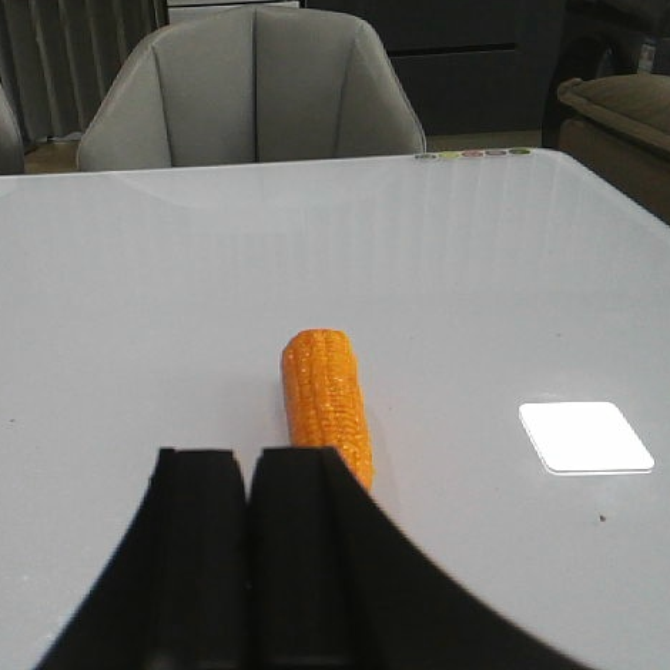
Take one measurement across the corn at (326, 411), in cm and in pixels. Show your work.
Physical size ≈ 4.1 cm
Endpoints: (286, 417), (364, 407)
Apparent size = √((364 - 286)² + (417 - 407)²) = 79 px
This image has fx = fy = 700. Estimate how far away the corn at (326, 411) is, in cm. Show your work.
Distance = focal length × physical size / apparent size = 700 × 4.1 / 79 = 36.3 cm
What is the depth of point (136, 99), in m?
0.999
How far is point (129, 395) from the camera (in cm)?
44.8
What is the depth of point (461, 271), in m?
0.582
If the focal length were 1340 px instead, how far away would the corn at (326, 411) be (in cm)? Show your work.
Distance = focal length × physical size / apparent size = 1340 × 4.1 / 79 = 69.5 cm
